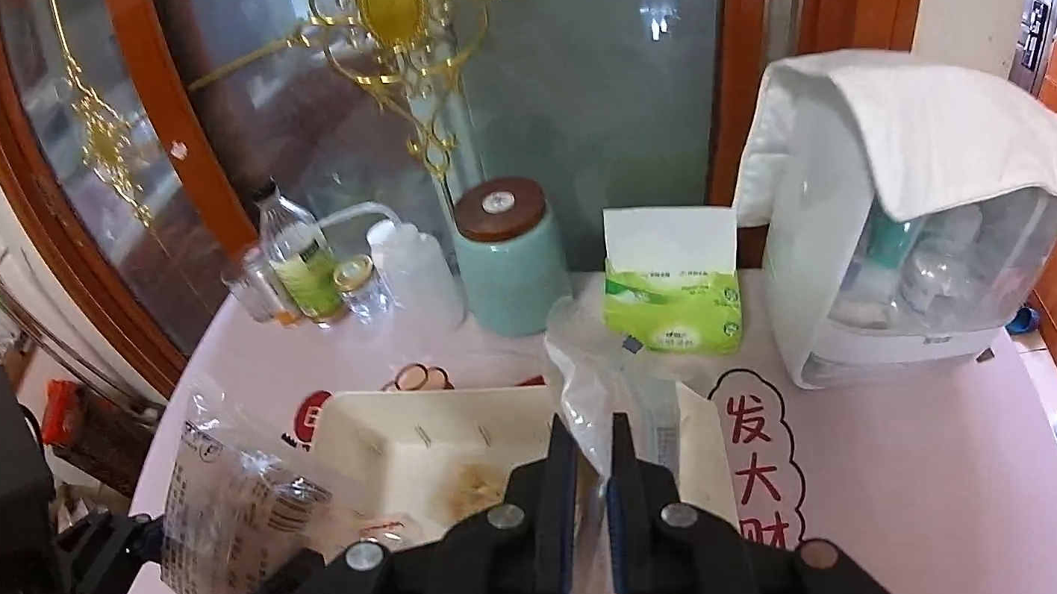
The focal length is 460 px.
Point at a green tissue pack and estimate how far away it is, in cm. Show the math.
Location: (672, 309)
Opposite edges: (672, 207), (672, 353)
Size in the image = 353 - 207 = 146 px
Real size ≈ 13.4 cm
Depth = focal length · real size / size in the image = 460 · 13.4 / 146 = 42.2 cm
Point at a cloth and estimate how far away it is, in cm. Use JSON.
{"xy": [944, 142], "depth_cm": 19.5}
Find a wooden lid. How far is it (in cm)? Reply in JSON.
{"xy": [500, 219], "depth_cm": 38.8}
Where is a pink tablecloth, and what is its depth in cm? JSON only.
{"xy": [923, 503], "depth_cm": 30.2}
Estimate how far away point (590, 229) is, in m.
0.520
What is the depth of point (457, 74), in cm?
37.6
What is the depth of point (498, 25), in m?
0.343
